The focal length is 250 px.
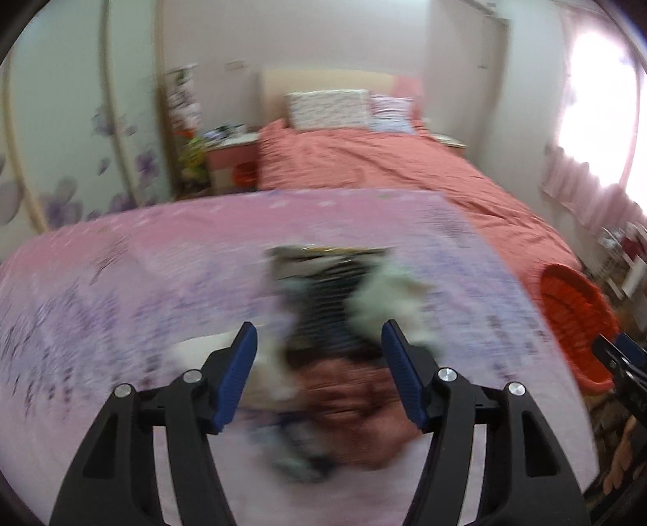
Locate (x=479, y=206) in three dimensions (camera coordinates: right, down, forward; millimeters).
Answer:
(727, -263, 1001)

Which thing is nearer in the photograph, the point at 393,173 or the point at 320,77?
the point at 393,173

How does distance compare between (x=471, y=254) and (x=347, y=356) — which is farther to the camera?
(x=471, y=254)

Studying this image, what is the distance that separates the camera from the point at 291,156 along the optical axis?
1.290 meters

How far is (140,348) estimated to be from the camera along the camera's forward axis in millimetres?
198

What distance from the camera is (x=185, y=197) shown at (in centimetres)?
192.3

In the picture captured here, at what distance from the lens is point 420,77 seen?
71.61 inches

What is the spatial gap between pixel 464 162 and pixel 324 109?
3.630ft

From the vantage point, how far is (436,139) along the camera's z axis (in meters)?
1.842

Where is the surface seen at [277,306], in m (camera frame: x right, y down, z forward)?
(-0.047, 0.044, 0.252)

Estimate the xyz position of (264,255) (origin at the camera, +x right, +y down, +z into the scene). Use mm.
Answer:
(-73, -10, 310)

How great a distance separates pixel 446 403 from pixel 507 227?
1127mm

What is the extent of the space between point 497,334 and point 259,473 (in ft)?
0.880

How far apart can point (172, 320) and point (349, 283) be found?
0.610ft

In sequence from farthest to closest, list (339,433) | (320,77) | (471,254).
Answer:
(320,77) → (471,254) → (339,433)

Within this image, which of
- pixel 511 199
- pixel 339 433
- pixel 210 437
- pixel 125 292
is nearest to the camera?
pixel 339 433

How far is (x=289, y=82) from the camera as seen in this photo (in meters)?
1.628

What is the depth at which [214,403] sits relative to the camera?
6.5 centimetres

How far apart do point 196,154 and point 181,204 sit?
168.2 centimetres

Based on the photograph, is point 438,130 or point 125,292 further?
point 438,130

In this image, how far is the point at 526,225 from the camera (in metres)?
0.918

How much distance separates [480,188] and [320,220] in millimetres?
1243

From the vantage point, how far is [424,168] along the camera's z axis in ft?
4.274
